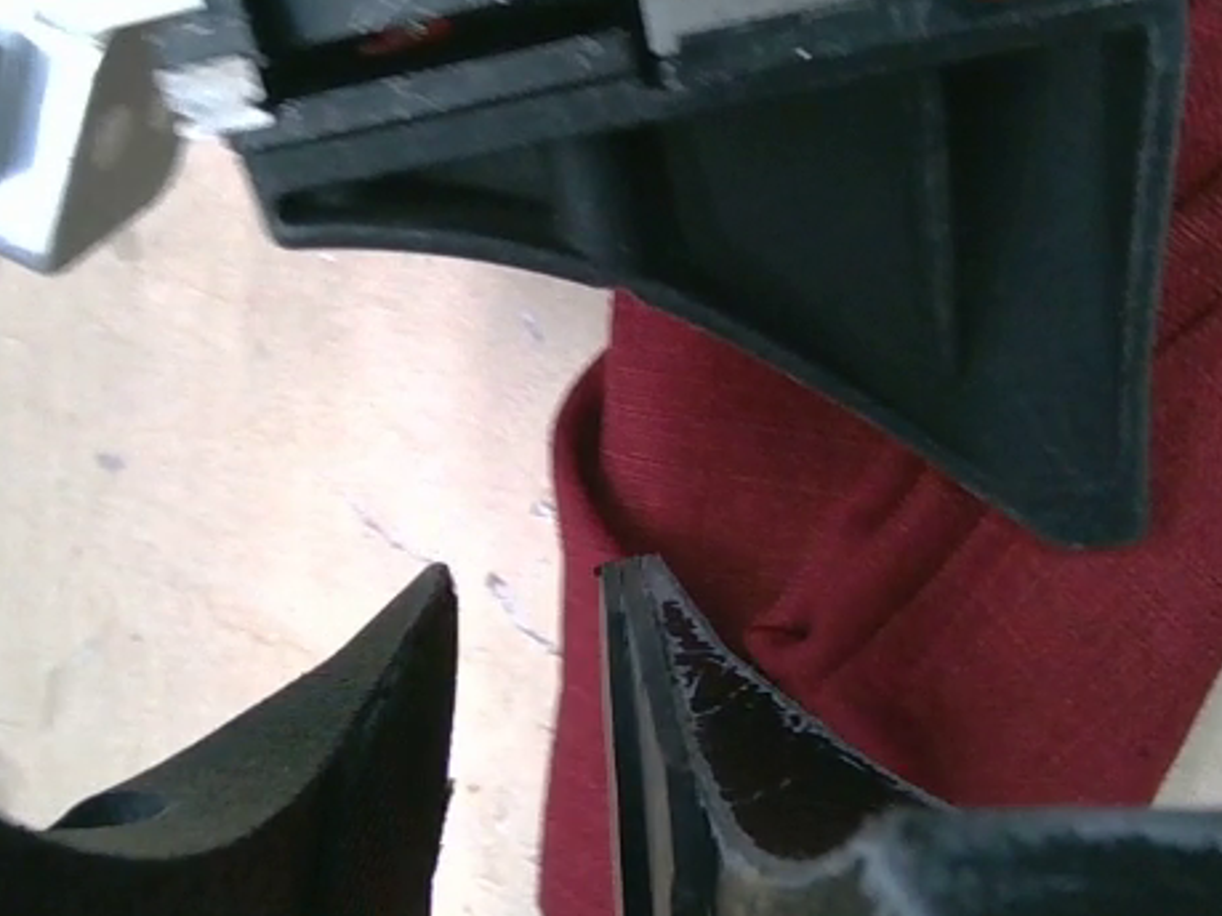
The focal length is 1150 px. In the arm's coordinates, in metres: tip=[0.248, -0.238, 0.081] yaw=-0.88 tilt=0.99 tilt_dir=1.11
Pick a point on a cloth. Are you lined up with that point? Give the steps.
Cloth: pixel (999, 659)
Where the gripper would land, going straight down: (729, 549)
Offset right in the image: about 0.044 m
Offset up in the image: about -0.014 m
Image right, in the arm's axes = (cos(yaw), sin(yaw)) = (cos(-0.88), sin(-0.88)) = (0.637, -0.771)
Image up, in the arm's axes = (-sin(yaw), cos(yaw)) = (0.771, 0.637)
Move = offset right * image right + offset up * image up = 0.044 * (0.637, -0.771) + (-0.014) * (0.771, 0.637) = (0.017, -0.043) m
Target = tip + move = (0.248, -0.238) + (0.017, -0.043) = (0.265, -0.281) m
Distance to move = sqrt(0.017^2 + (-0.043)^2) = 0.046 m
Lined up (within 0.02 m)? 0.046 >= 0.02, so no
